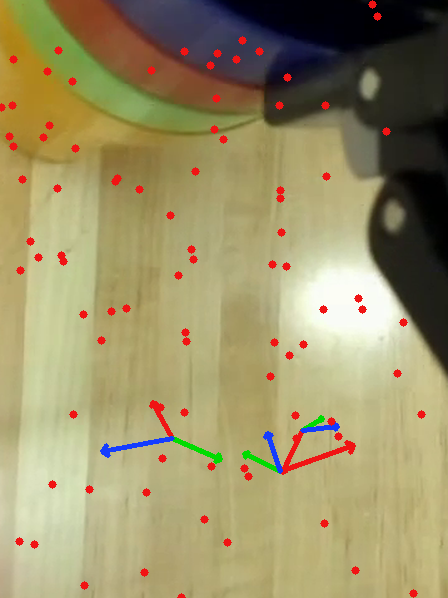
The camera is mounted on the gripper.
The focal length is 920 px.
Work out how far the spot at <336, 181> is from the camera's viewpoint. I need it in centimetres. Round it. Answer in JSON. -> {"answer_cm": 39}
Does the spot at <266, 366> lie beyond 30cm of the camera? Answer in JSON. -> {"answer": true}
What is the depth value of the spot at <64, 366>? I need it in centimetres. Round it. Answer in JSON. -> {"answer_cm": 35}
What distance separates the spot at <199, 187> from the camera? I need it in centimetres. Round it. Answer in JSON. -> {"answer_cm": 37}
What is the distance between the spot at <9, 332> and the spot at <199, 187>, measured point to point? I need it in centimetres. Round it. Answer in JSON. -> {"answer_cm": 9}
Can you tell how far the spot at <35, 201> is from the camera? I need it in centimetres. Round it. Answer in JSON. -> {"answer_cm": 35}
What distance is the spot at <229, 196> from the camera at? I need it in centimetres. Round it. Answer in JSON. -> {"answer_cm": 37}
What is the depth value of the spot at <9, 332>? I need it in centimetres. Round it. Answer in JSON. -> {"answer_cm": 35}
